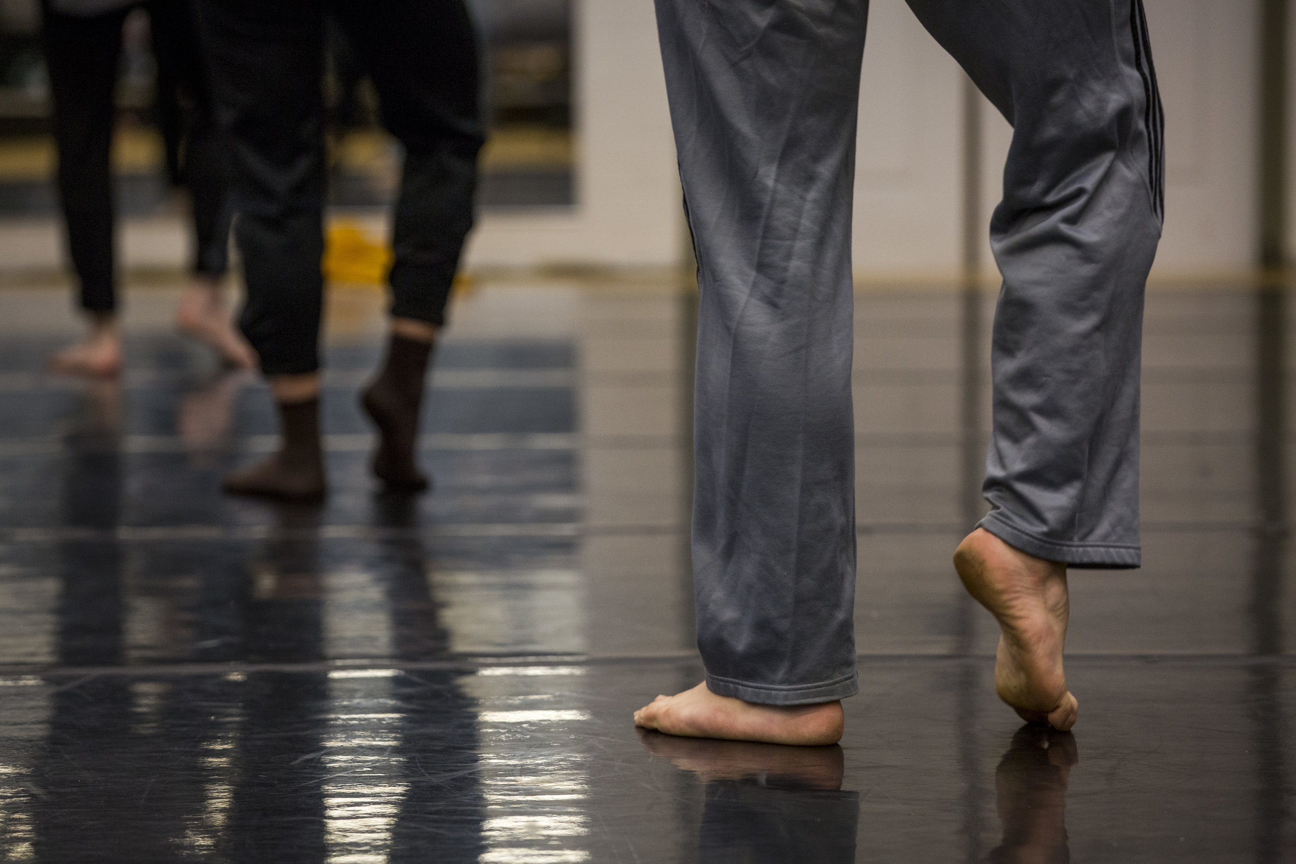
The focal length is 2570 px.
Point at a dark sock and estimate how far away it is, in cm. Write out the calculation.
Pixel: (398, 413)
Endpoints: (395, 491), (402, 337)
Span in the image = √((402 - 395)² + (491 - 337)²) = 154 px
Physical span ≈ 26.0 cm
Depth = focal length · physical span / span in the image = 2570 · 26.0 / 154 = 433.9 cm
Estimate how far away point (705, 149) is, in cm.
274.8
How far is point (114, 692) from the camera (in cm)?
300.3
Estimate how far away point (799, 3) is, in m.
2.661
